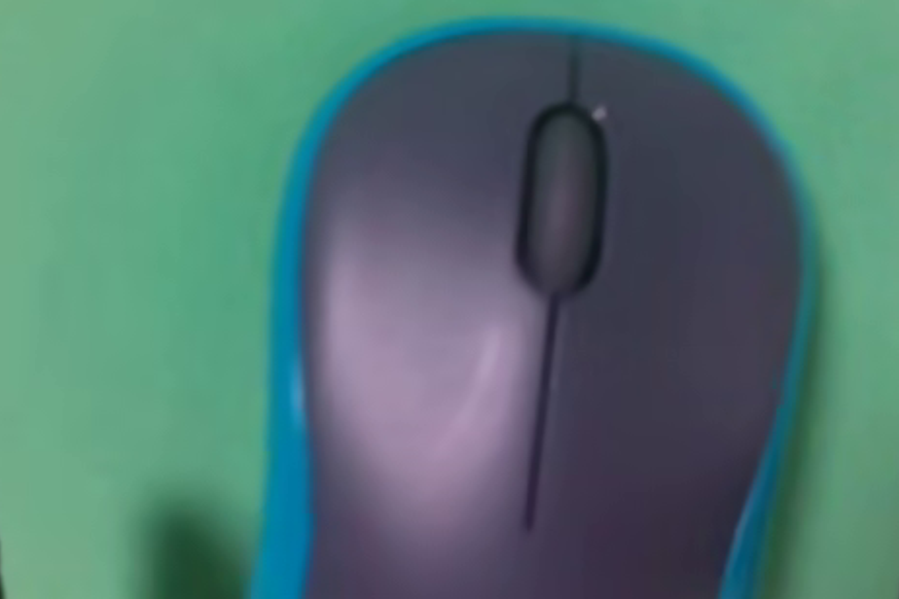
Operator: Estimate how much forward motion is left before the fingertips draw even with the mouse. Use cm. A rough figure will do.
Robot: 1 cm.
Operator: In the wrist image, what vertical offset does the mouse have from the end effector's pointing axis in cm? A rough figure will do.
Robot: Up by 2 cm.
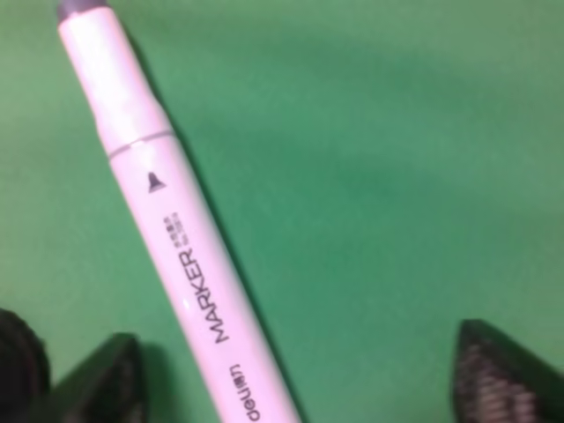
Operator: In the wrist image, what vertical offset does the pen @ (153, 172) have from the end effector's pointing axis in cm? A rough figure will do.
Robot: Up by 4 cm.
